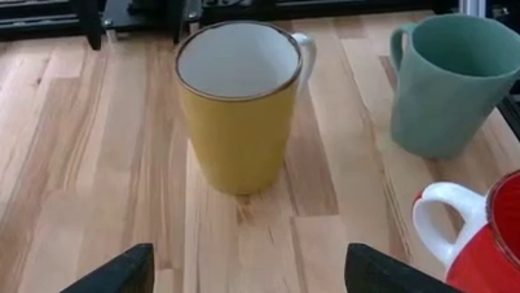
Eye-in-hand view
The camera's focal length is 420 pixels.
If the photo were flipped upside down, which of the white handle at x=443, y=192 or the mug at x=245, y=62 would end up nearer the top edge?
the white handle
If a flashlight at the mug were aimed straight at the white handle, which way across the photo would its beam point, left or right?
right
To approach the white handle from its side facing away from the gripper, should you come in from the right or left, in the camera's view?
right
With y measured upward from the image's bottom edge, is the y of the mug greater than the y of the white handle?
yes
